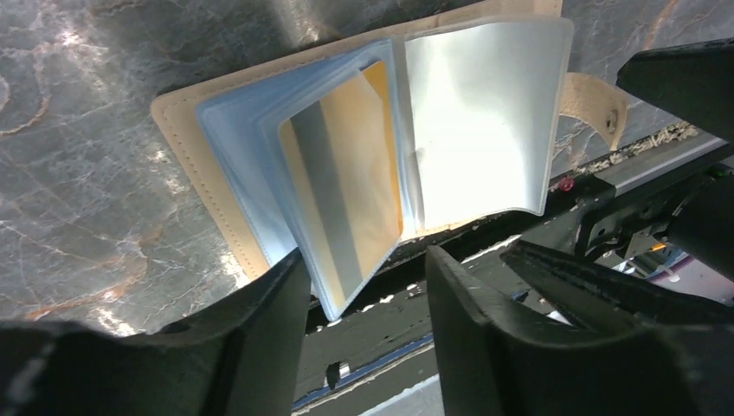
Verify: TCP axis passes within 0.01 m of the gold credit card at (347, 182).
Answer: no
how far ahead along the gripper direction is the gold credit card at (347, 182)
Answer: 0.012 m
